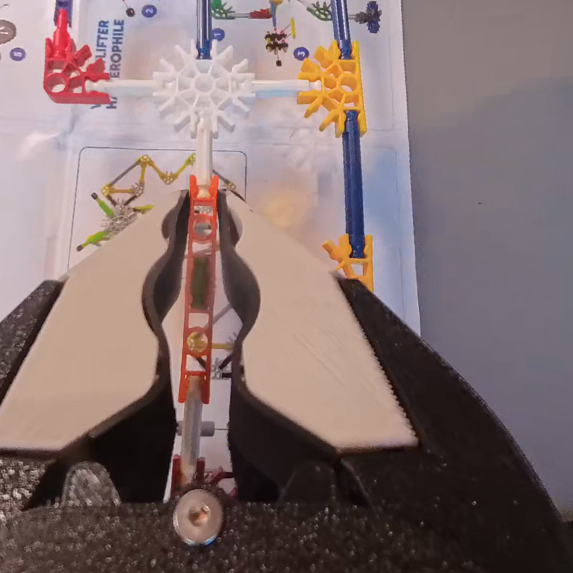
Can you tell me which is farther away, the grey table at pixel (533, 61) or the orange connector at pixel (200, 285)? grey table
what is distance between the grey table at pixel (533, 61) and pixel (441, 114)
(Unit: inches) 2.0
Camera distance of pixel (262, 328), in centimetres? 8.5
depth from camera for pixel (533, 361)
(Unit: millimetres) 189
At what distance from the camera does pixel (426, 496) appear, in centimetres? 6.6
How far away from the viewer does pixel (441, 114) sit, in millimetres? 194
